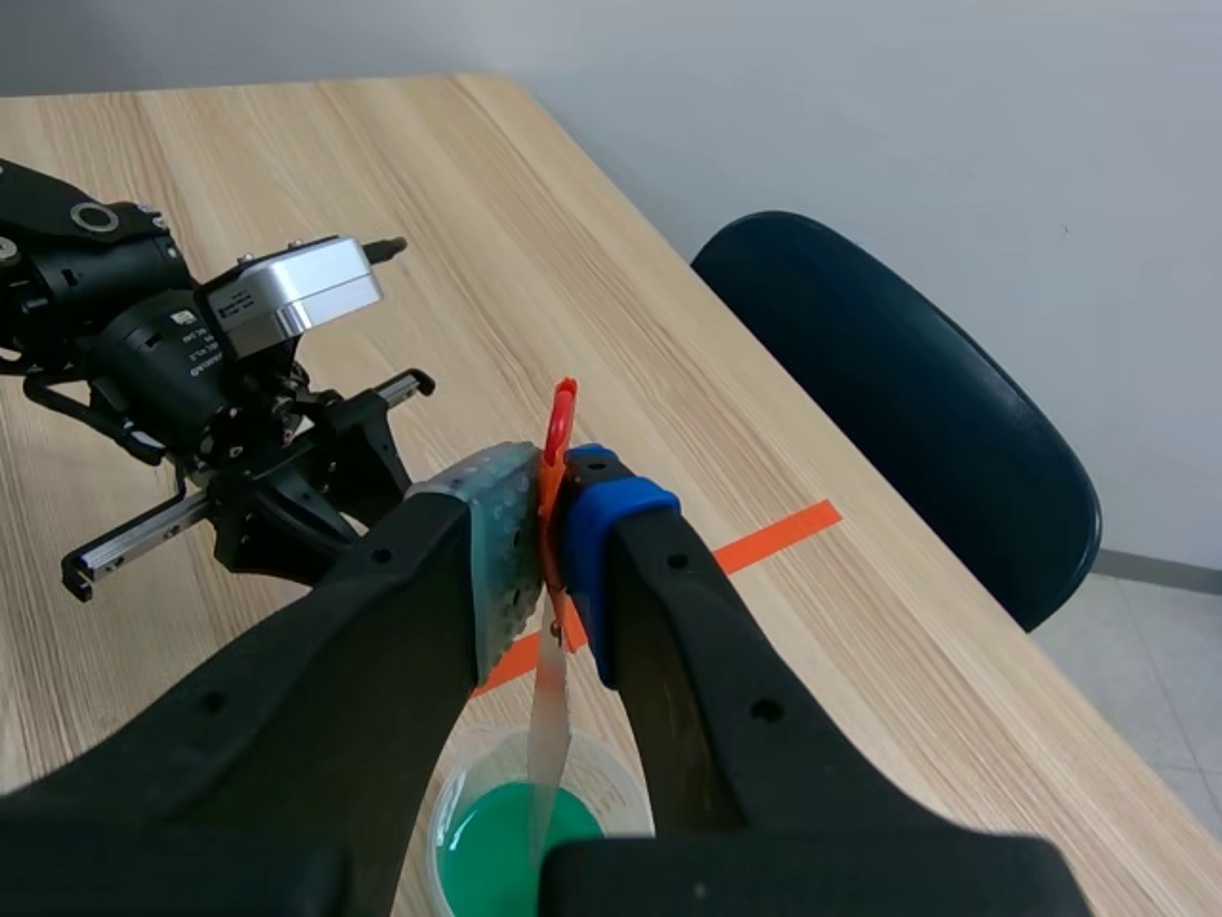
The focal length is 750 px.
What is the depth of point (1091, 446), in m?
1.26
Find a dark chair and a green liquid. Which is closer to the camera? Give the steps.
Dark chair: pixel (917, 423), depth ~ 60.7 cm
Green liquid: pixel (487, 841), depth ~ 35.1 cm
Compare the depths: 35.1 < 60.7
Closer: green liquid
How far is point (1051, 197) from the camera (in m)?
0.94
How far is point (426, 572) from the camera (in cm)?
9.1
